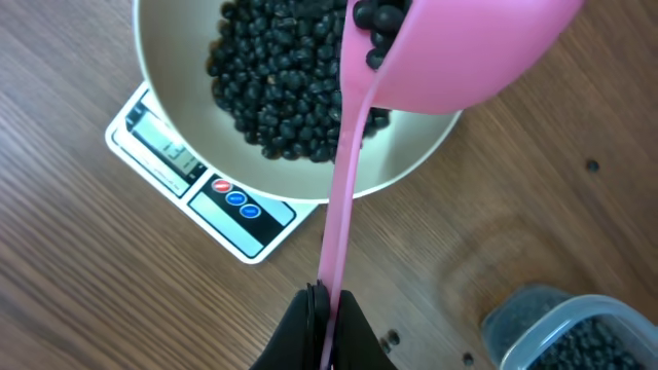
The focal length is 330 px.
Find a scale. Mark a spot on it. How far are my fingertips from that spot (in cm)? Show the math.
Where the fingertips would meet: at (324, 306), depth ≈ 9.5 cm
Scale: at (248, 220), depth ≈ 25.8 cm
Forward = object depth − fingertip depth = 25.8 − 9.5 = 16.3 cm
Right of the fingertips ≈ -6.0 cm
Down from the fingertips ≈ -0.7 cm
Distance = √(forward² + right² + down²) = √(16.3² + (-6.0)² + (-0.7)²) = 17.4 cm
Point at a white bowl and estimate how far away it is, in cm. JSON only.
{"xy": [177, 34], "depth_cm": 18.1}
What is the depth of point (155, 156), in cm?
24.6
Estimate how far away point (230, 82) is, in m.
0.210
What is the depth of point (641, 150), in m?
0.288
